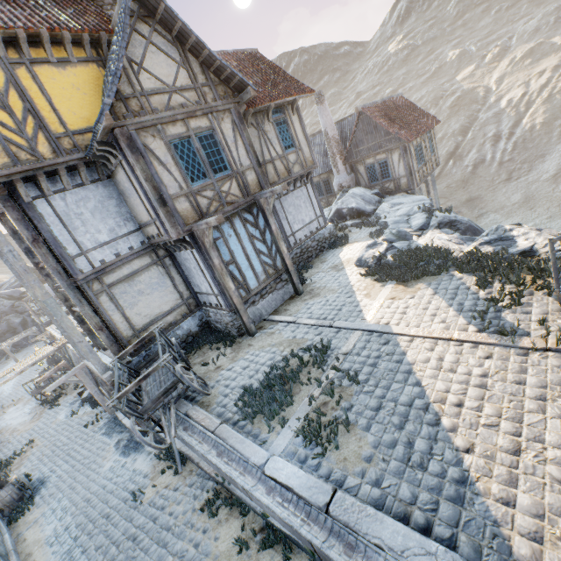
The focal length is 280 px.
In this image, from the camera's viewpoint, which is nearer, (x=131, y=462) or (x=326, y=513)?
(x=326, y=513)

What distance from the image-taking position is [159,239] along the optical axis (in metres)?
8.80

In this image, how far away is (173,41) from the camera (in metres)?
7.99

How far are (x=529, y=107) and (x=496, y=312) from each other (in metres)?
47.7

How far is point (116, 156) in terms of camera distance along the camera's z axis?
7.76 meters

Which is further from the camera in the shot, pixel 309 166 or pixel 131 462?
pixel 309 166

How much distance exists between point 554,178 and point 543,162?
346cm

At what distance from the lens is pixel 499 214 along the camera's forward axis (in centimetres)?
3045

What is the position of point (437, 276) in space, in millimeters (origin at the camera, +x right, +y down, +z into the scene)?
(4724, -118, 8422)

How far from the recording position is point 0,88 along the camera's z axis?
6.88m

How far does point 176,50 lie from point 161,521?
41.5 ft

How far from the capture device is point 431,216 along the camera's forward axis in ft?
41.2

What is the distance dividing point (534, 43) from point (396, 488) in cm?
7135

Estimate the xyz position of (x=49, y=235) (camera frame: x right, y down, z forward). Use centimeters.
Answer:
(-649, -127, 789)

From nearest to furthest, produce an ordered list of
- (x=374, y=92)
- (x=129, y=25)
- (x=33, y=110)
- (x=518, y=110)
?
(x=129, y=25)
(x=33, y=110)
(x=518, y=110)
(x=374, y=92)

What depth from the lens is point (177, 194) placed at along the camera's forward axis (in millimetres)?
8094

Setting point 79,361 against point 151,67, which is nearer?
point 151,67

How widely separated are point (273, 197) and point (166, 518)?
9373 mm

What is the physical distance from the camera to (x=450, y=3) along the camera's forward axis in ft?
251

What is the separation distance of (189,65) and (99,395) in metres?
14.6

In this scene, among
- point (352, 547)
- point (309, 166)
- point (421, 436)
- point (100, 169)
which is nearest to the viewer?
point (352, 547)

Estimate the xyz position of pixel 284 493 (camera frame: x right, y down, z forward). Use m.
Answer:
(0.06, 3.43, 4.51)

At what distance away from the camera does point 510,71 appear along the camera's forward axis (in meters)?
45.1
